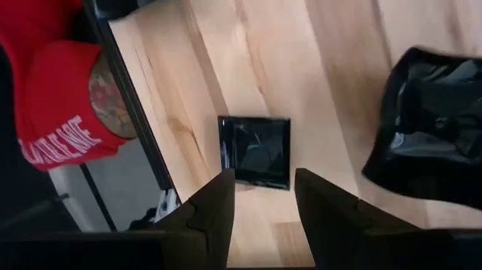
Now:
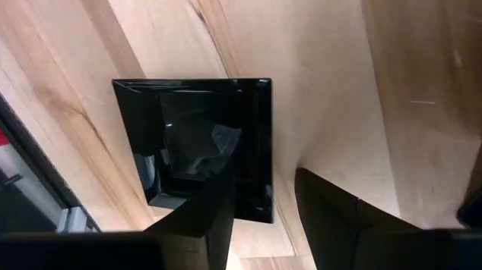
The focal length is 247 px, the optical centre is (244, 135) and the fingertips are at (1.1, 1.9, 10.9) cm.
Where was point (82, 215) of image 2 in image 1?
[174, 195]
